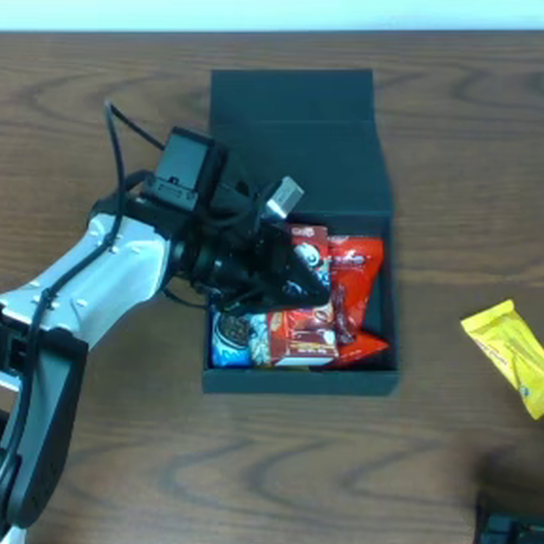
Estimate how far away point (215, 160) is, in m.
0.76
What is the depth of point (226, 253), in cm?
78.4
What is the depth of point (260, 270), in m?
0.78
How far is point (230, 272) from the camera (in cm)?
78.8
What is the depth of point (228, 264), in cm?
78.5
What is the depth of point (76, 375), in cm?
51.6
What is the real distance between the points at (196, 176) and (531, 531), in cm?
40.4
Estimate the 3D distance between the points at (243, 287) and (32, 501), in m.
0.34
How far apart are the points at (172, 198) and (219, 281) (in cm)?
9.4
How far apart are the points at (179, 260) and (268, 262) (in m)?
0.11
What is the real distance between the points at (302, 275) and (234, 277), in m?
0.08
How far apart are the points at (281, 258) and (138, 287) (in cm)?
20.6
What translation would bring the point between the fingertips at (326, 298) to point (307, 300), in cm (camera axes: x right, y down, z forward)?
-2.1, 0.3, -2.1
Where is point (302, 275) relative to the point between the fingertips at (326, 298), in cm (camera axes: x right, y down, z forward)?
-2.6, -2.1, -1.7
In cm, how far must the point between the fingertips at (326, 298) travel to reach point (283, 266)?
6.9
